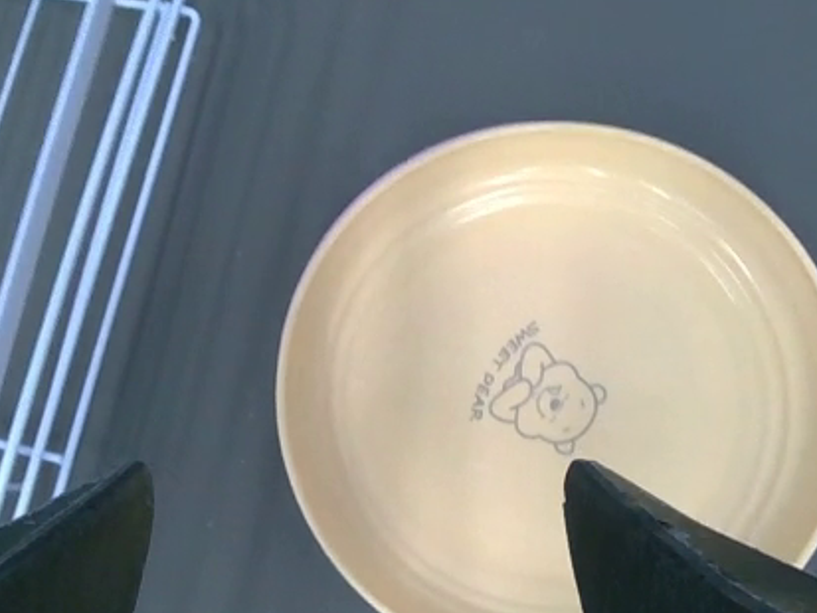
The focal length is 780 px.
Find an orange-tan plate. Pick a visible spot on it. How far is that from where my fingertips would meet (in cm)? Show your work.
Where the fingertips would meet: at (356, 477), depth ≈ 14.9 cm
Orange-tan plate: at (564, 396), depth ≈ 29.5 cm
Ahead = object depth − fingertip depth = 29.5 − 14.9 = 14.6 cm
Right of the fingertips ≈ 7.6 cm
Down from the fingertips ≈ -1.1 cm
Straight-line distance = √(ahead² + right² + down²) = √(14.6² + 7.6² + (-1.1)²) = 16.5 cm
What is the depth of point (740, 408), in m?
0.283
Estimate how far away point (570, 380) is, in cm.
29.6
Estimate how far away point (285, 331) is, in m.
0.286
